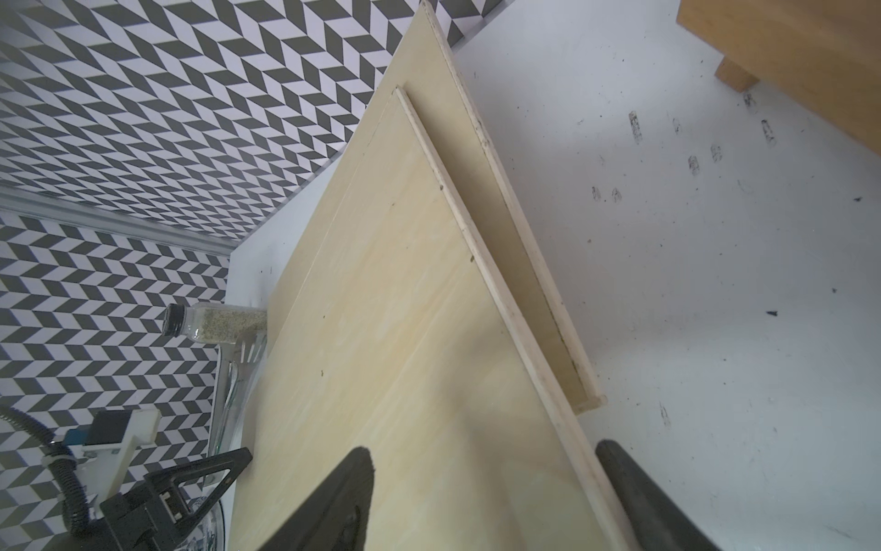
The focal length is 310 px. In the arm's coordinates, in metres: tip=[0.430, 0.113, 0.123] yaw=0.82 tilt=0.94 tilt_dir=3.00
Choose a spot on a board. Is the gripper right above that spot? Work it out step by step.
Board: at (420, 70)
Going straight down, the gripper lands at: (484, 453)
Gap right in the picture ≈ -0.047 m
Gap up in the picture ≈ 0.186 m
Picture right, in the arm's axes = (cos(yaw), sin(yaw)) = (cos(0.82), sin(0.82)) = (0.682, 0.731)
Picture up, in the arm's axes = (-sin(yaw), cos(yaw)) = (-0.731, 0.682)
Move = gap right * picture right + gap up * picture up = -0.047 * (0.682, 0.731) + 0.186 * (-0.731, 0.682) = (-0.168, 0.092) m
Goal = tip + move = (0.430, 0.113) + (-0.168, 0.092) = (0.262, 0.205) m
Length of the move = sqrt((-0.168)^2 + 0.092^2) = 0.192 m
Lined up (within 0.02 m)? 0.192 >= 0.02, so no
